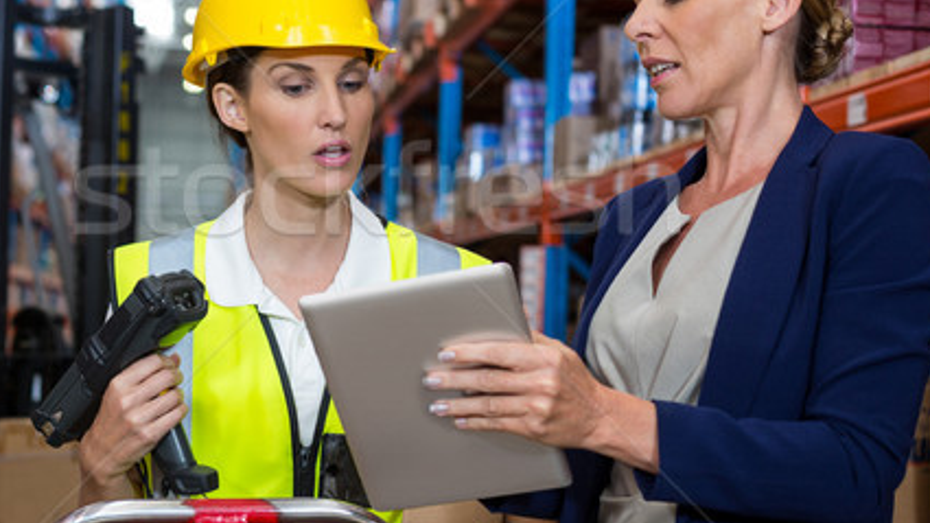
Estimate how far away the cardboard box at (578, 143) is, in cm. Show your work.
Endpoints: (574, 114), (570, 177)
Physical size ≈ 24.3 cm
Size in the image = √((574 - 570)² + (177 - 114)²) = 63 px
Focal length ≈ 1230 px
Distance from the camera = focal length · physical size / size in the image = 1230 · 24.3 / 63 = 474.4 cm
